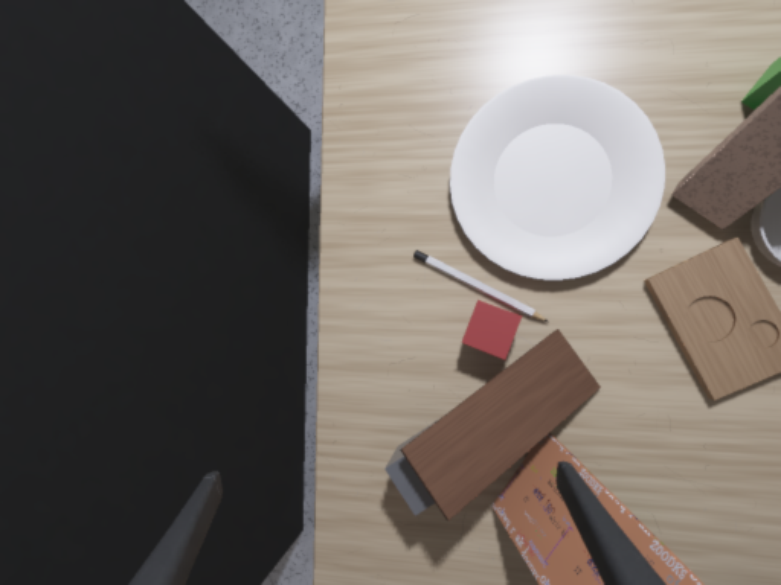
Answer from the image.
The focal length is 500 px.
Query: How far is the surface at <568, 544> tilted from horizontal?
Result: 65 deg.
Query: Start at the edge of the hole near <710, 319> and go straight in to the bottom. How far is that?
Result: 0.4cm.
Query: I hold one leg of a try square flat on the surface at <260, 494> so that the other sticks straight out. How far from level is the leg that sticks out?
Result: 0 deg.
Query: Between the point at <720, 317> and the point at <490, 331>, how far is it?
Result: 19.1cm.
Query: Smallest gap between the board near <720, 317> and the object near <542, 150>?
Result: 2.9cm.
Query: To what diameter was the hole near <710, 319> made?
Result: 3.9cm.
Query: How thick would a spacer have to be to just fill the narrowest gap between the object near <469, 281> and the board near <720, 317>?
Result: 8.7cm.
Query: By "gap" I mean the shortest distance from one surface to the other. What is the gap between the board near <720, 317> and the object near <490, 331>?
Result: 11.0cm.
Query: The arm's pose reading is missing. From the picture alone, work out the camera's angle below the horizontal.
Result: 80 deg.
